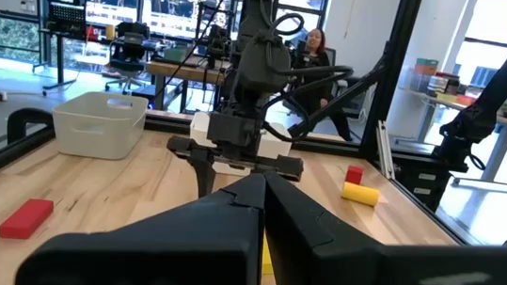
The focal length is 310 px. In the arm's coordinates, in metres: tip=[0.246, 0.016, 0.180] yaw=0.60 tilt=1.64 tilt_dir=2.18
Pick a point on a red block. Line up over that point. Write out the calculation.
Red block: pixel (20, 225)
Going straight down, the gripper lands: below the image
Error right in the image: about -0.232 m
Error up in the image: about 0.207 m
Image right, in the arm's axes = (cos(yaw), sin(yaw)) = (cos(0.60), sin(0.60)) = (0.825, 0.565)
Image up, in the arm's axes = (-sin(yaw), cos(yaw)) = (-0.565, 0.825)
Move = error right * image right + error up * image up = -0.232 * (0.825, 0.565) + 0.207 * (-0.565, 0.825) = (-0.308, 0.040) m
Goal = tip + move = (0.246, 0.016) + (-0.308, 0.040) = (-0.062, 0.056) m
Distance to move = sqrt((-0.308)^2 + 0.040^2) = 0.311 m
Lined up to begin with (within 0.02 m)? 0.311 >= 0.02, so no
